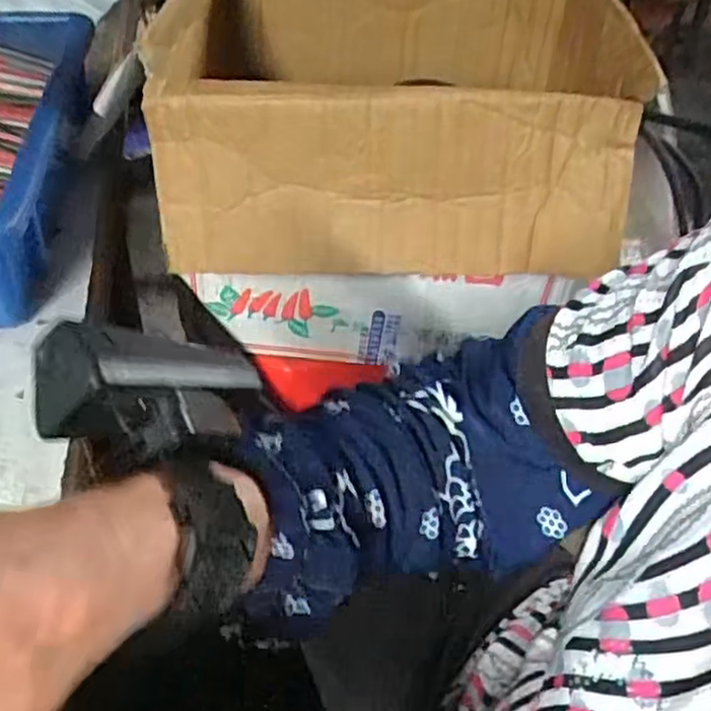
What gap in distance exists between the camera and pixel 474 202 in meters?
0.434

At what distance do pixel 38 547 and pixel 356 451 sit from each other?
0.429 ft

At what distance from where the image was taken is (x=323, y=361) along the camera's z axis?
0.578 m

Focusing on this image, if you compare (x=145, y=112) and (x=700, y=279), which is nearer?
(x=700, y=279)

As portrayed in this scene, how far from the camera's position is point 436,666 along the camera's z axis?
1.284 ft

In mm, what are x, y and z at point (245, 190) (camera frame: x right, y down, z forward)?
(-66, -100, 436)

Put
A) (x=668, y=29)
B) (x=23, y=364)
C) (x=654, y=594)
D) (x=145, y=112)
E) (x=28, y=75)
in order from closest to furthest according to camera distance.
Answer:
(x=654, y=594) < (x=23, y=364) < (x=145, y=112) < (x=28, y=75) < (x=668, y=29)

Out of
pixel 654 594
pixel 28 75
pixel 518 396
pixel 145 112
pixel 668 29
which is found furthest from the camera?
pixel 668 29

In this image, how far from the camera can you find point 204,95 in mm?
409

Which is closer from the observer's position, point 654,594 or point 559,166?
point 654,594

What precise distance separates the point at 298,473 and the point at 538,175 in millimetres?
262

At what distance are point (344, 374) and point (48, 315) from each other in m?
0.251

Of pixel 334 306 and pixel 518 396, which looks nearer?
pixel 518 396

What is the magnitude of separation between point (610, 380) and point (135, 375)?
16.1cm

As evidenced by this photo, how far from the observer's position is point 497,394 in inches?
11.83

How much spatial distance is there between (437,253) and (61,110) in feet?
0.960

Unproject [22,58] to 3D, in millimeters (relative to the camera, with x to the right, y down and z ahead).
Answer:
(-241, -216, 515)

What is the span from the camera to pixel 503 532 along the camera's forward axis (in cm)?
31.1

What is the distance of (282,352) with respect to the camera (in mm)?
577

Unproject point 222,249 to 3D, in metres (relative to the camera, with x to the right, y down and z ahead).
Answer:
(-0.084, -0.067, 0.453)

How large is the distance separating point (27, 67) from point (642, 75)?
0.417 m

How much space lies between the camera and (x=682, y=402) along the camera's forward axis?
235 mm

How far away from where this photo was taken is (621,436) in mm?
253
